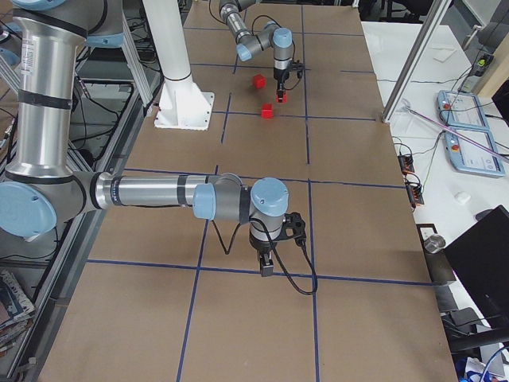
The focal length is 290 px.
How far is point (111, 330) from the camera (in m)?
0.911
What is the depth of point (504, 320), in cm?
84.2
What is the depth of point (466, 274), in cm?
92.9
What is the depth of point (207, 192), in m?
0.594
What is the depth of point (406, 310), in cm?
94.3
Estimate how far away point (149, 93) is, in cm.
141.2
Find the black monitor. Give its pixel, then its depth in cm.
(478, 258), 86.1 cm
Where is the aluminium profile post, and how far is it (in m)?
(436, 12), 1.020 m
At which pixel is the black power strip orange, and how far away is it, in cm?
(406, 161), 138.7 cm
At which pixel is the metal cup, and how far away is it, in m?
(433, 244), 1.085 m
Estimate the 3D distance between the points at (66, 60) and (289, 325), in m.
0.897
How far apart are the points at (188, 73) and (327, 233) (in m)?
0.890
